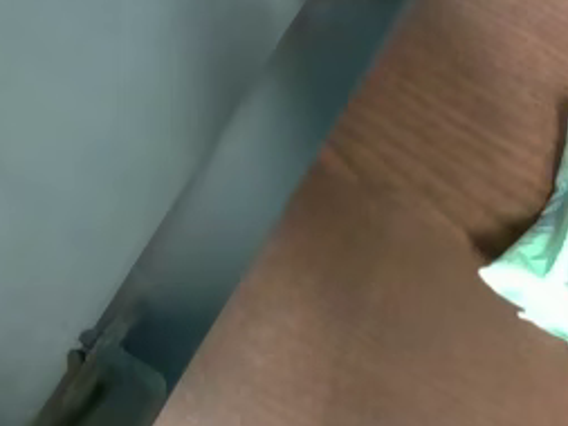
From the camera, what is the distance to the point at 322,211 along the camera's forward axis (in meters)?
0.419

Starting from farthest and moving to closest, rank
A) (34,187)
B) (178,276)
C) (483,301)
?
(483,301), (34,187), (178,276)

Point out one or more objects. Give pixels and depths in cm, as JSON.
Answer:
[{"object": "table", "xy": [396, 339], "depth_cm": 40.9}]

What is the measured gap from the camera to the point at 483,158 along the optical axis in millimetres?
439

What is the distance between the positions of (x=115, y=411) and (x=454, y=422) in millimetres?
317

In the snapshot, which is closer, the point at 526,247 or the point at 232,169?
the point at 232,169

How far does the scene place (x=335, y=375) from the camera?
0.400 m

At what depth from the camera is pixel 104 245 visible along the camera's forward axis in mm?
377

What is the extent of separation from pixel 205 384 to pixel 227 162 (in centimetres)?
27.8

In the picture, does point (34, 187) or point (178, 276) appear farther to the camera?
point (34, 187)

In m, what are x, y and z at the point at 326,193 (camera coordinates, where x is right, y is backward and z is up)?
(0.024, -0.422, 0.011)

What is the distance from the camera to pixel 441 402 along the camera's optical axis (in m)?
0.405

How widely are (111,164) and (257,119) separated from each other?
267 mm

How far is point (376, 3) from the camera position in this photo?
0.461ft

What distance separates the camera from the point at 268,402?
0.392m

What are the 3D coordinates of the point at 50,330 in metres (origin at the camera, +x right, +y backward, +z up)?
(-0.118, -0.365, -0.059)

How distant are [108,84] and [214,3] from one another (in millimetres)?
78

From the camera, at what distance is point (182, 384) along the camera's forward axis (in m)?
0.388
